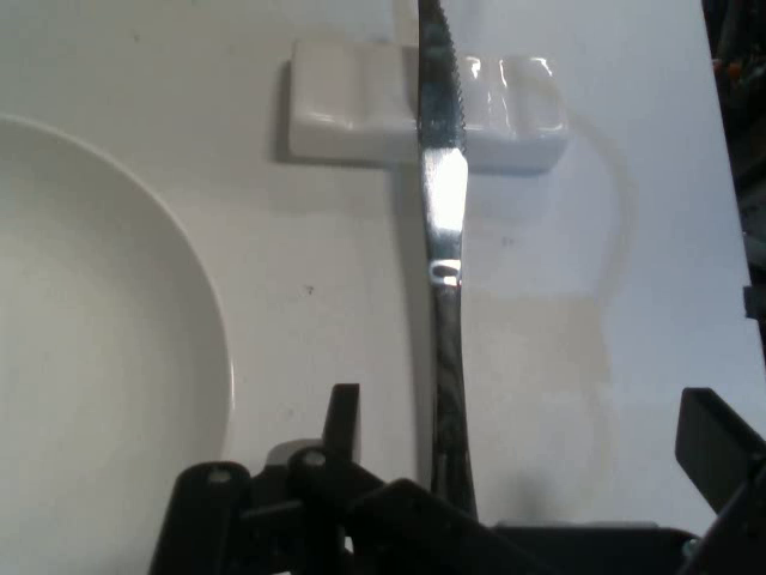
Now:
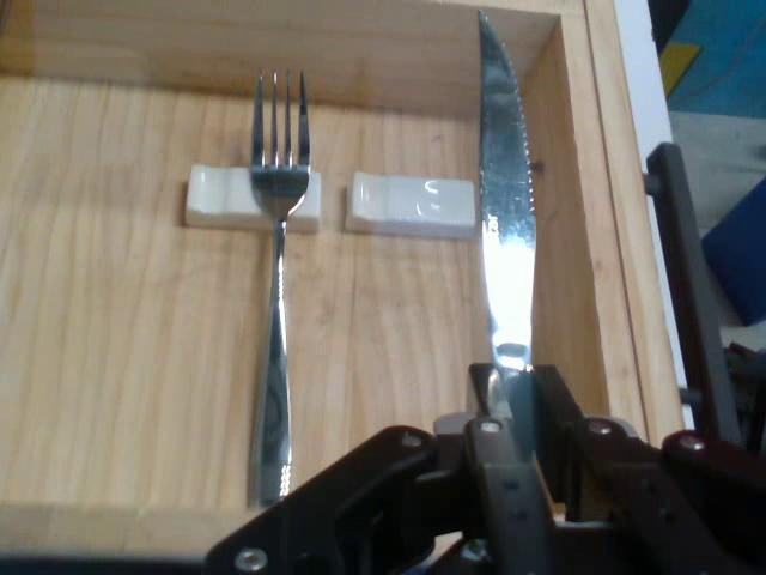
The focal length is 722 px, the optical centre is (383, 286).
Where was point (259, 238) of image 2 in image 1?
out of view
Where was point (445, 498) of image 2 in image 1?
moved
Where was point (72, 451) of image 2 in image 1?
out of view
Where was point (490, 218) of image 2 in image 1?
moved
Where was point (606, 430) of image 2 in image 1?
on the gripper
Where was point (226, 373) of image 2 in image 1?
out of view
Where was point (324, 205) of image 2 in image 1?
out of view
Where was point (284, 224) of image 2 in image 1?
out of view
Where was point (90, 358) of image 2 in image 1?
out of view
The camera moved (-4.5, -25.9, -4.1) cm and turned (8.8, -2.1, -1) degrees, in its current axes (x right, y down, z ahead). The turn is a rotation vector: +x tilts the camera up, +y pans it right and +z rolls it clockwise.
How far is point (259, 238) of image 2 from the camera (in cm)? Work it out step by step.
In image 1: out of view, so can't triangulate
Estimated depth ≈ 40.8 cm
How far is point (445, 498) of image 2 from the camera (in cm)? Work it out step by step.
In image 1: it moved, so can't triangulate
Estimated depth ≈ 13.5 cm
